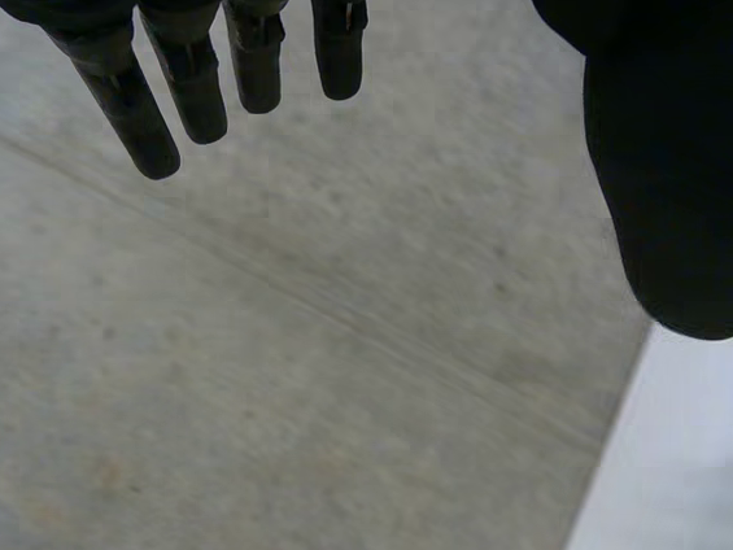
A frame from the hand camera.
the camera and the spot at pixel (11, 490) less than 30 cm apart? no
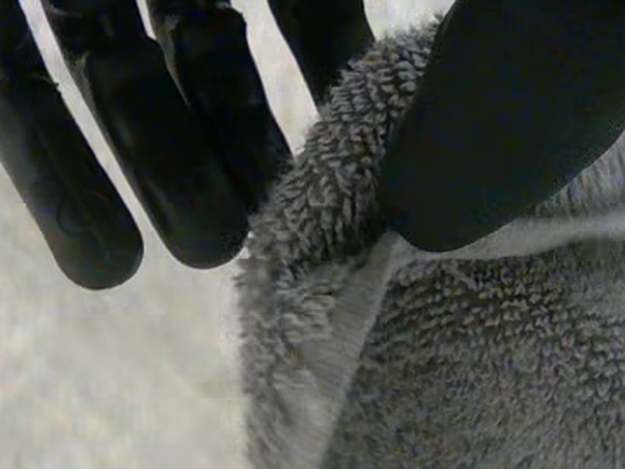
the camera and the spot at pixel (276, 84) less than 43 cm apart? no
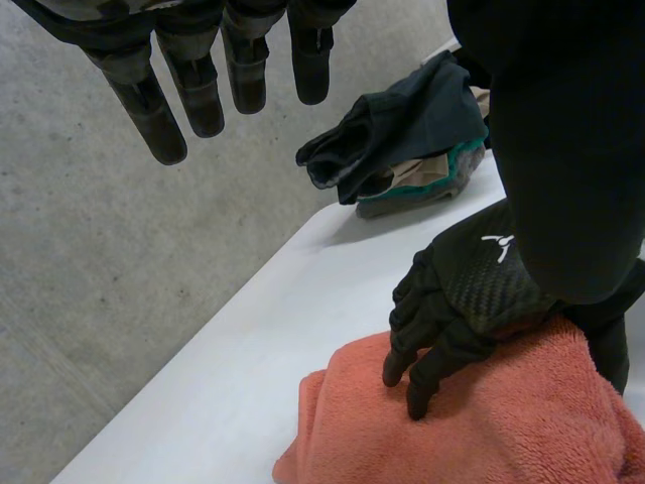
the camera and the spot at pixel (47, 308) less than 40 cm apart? no
